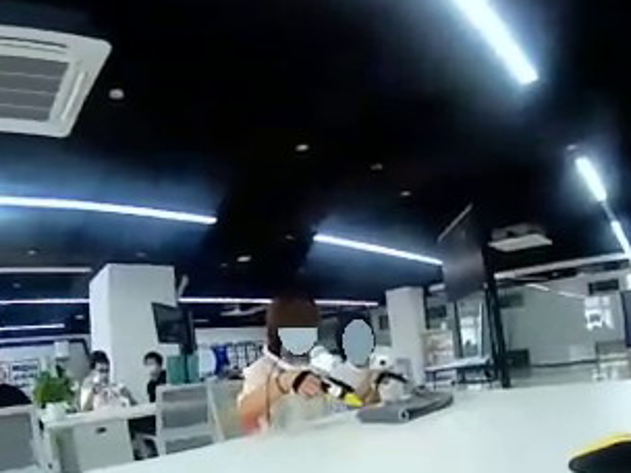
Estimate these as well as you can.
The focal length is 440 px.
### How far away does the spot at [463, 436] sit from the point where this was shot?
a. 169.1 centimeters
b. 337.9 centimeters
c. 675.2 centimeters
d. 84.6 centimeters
d

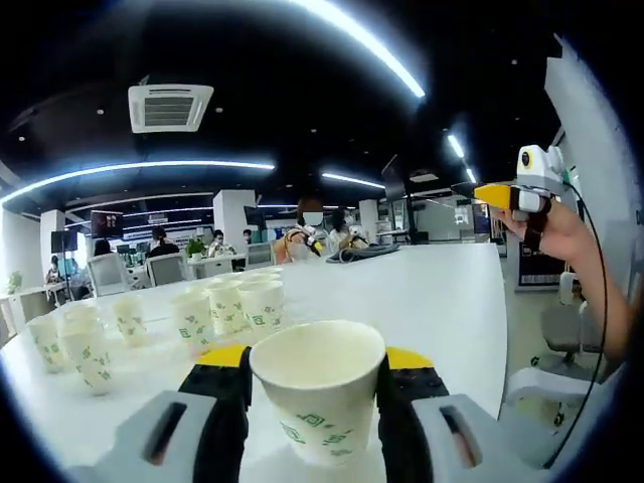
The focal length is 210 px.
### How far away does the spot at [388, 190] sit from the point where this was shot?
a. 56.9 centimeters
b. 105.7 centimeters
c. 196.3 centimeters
c

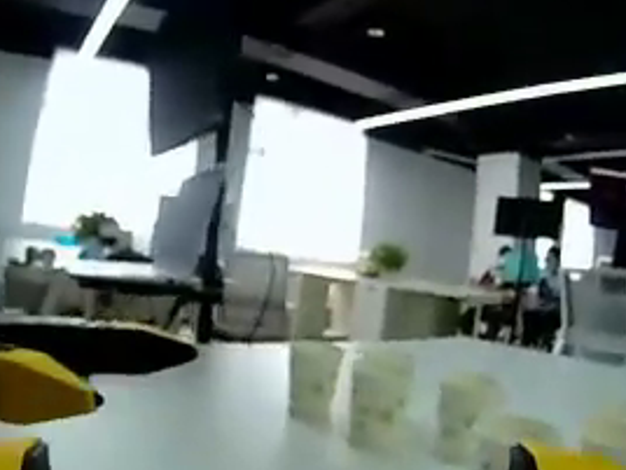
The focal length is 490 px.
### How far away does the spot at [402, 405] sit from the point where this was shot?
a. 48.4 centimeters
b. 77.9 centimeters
a

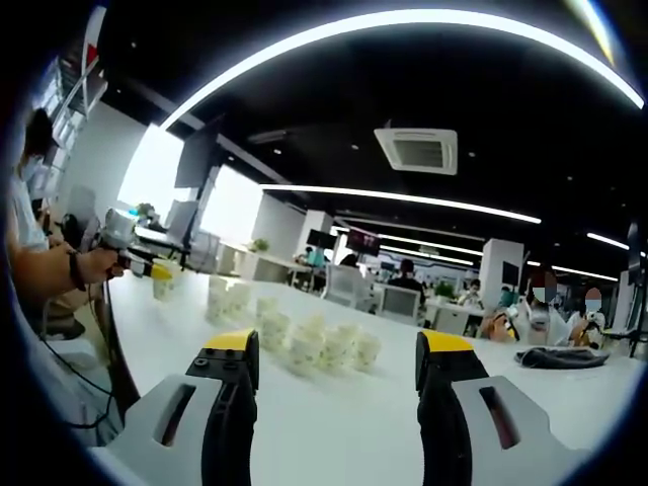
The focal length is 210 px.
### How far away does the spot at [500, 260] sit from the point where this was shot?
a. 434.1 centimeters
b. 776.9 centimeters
a

